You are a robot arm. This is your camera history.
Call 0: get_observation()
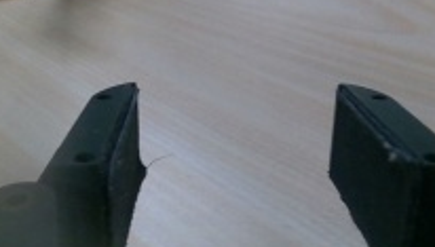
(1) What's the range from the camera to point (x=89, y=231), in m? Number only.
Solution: 0.072
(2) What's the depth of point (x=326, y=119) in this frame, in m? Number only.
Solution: 0.171
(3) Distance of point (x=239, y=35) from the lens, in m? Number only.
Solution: 0.204
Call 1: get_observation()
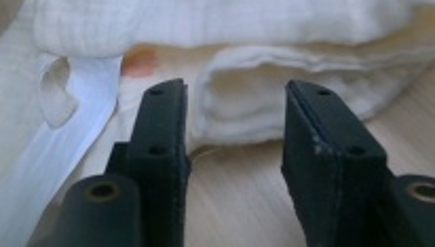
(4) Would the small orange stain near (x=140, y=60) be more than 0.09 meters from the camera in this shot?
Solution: yes
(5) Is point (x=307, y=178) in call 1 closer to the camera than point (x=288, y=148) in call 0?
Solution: yes
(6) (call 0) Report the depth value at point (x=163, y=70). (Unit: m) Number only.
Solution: 0.199
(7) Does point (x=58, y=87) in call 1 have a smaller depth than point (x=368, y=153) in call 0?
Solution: no
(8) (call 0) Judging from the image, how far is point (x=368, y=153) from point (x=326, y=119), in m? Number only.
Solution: 0.086
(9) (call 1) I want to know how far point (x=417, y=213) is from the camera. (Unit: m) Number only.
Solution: 0.066
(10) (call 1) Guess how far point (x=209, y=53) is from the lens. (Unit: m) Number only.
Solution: 0.129
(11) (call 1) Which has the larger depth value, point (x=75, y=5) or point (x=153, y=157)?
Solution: point (x=75, y=5)
